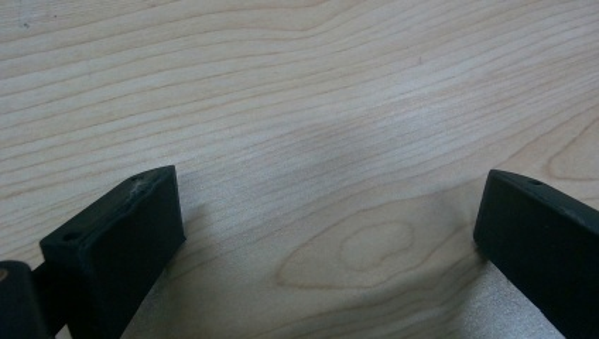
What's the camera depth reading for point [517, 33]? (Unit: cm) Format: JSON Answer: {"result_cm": 13.4}
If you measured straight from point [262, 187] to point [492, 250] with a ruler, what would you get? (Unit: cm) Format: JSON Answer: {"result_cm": 6.9}
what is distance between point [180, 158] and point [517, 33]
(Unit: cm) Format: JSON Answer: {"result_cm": 15.2}
